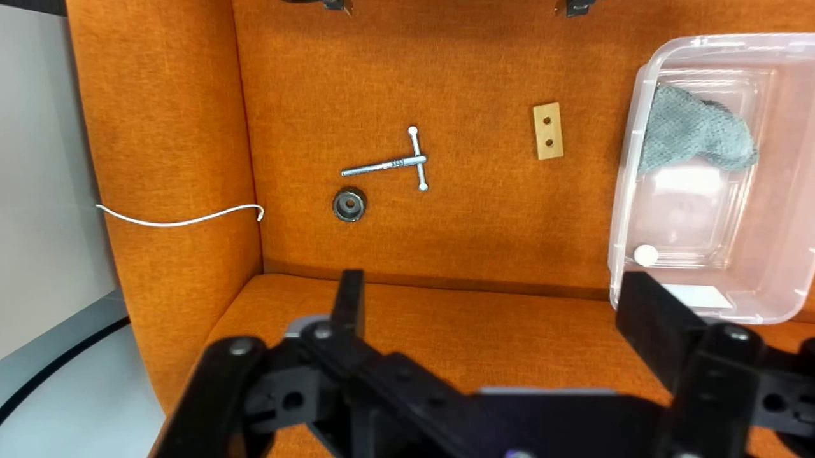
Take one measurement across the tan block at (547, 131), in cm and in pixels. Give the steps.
Actual span ≈ 9.0 cm
Edge pixels: (545, 104), (550, 158)
Apparent span = sqrt((550 - 545)^2 + (158 - 104)^2) = 54 px
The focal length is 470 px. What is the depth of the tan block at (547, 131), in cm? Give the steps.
Distance from the camera = focal length * actual span / apparent span = 470 * 9.0 / 54 = 78.3 cm
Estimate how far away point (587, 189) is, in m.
0.807
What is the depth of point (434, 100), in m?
0.787
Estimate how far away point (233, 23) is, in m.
0.783
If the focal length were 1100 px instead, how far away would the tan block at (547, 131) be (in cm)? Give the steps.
Distance from the camera = focal length * actual span / apparent span = 1100 * 9.0 / 54 = 183.3 cm
